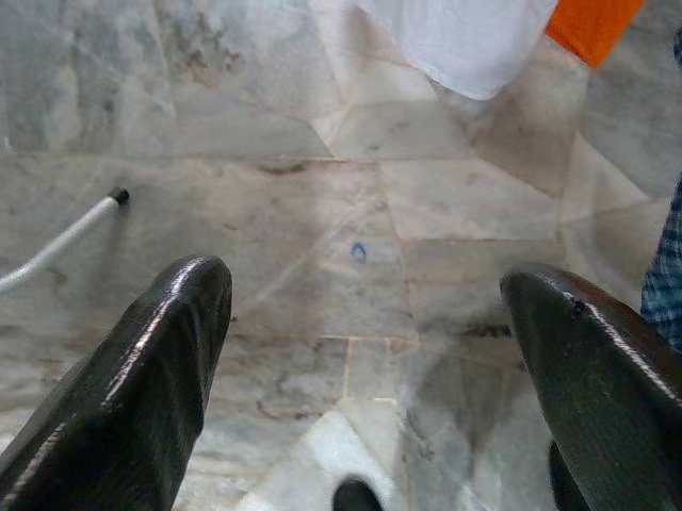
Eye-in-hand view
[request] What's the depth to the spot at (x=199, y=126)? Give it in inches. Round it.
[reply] approx. 31 in
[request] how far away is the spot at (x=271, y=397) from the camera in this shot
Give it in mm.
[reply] approx. 643 mm
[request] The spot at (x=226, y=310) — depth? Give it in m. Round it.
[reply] approx. 0.10 m
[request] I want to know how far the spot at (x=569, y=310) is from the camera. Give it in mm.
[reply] approx. 75 mm
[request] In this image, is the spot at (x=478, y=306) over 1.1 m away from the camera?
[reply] no
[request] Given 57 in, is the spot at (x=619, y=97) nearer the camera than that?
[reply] yes
